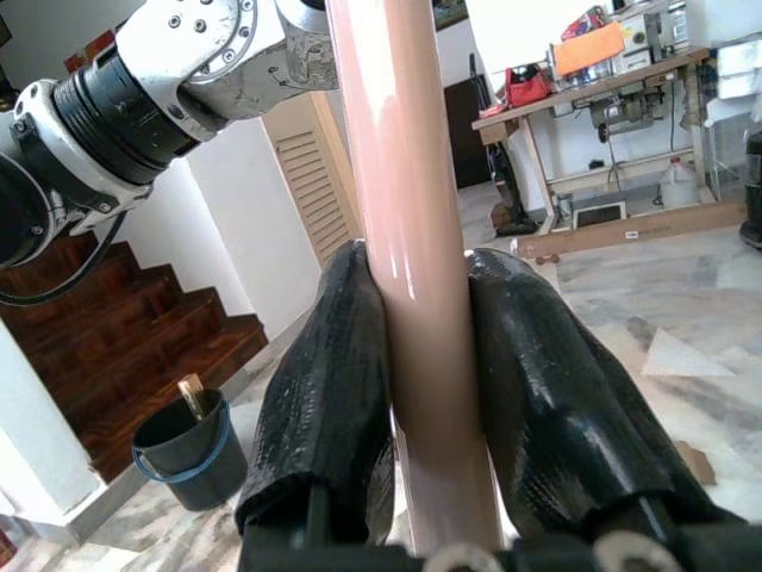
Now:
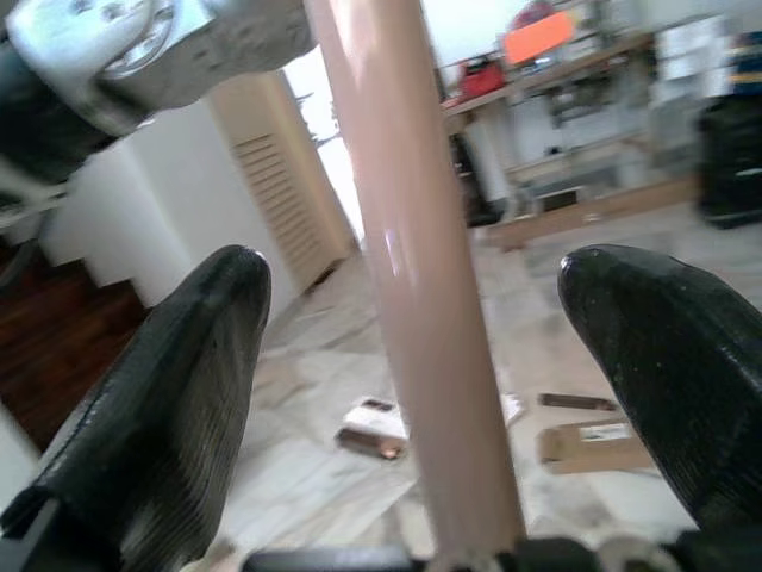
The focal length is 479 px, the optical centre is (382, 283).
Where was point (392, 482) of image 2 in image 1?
hidden
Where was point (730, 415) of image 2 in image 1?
on the gripper
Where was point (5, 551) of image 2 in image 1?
on the gripper
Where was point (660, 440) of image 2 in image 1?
on the gripper
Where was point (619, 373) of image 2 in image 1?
on the gripper
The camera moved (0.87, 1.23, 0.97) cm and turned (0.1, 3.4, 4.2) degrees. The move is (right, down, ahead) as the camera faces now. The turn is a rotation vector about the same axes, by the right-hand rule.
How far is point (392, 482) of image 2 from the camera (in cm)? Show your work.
Match in image 1: hidden, so can't triangulate
Depth by eye ≈ 115.7 cm
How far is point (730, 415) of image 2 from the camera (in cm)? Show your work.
Match in image 1: it moves with the camera, so can't triangulate
Depth by eye ≈ 6.1 cm
